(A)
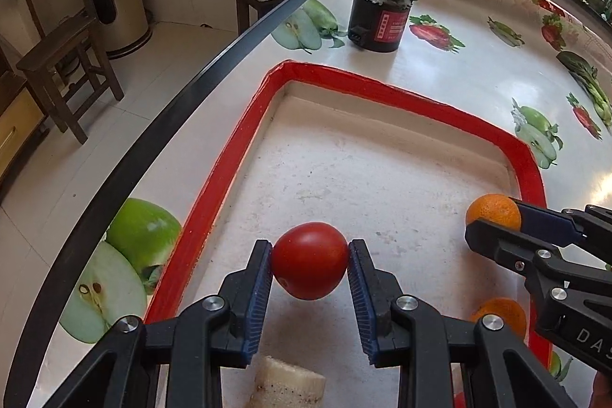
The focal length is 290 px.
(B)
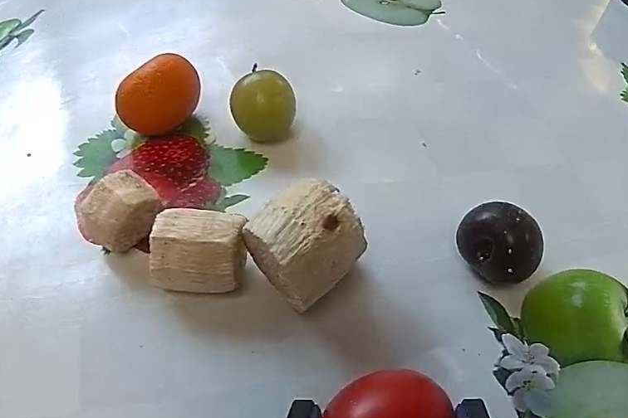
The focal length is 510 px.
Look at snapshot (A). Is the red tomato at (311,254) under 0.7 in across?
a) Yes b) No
b
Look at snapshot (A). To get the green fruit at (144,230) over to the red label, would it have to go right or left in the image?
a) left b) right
b
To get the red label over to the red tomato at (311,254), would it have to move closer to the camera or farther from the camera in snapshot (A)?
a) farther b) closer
b
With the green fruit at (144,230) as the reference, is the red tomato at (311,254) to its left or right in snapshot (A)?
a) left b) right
b
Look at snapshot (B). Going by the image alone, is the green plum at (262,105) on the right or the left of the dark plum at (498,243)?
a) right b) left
b
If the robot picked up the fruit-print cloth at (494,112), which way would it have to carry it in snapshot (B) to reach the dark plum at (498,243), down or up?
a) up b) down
b
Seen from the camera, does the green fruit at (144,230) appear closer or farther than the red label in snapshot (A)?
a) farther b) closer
b
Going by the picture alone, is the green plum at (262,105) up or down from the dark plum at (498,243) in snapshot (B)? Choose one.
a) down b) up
b
